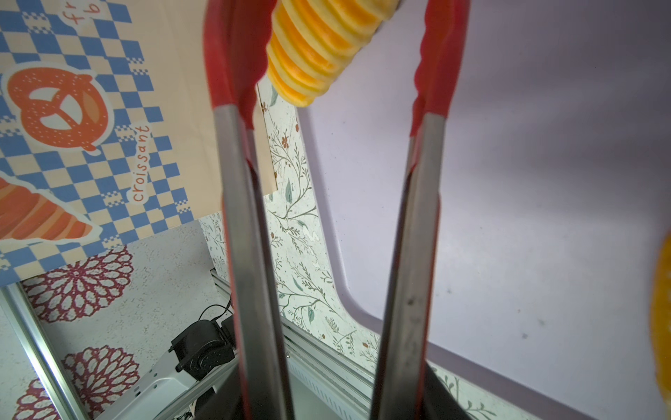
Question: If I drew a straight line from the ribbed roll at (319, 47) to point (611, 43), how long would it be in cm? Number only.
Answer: 13.2

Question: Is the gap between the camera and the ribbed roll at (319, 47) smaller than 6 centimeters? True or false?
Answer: False

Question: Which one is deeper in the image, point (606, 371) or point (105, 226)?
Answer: point (105, 226)

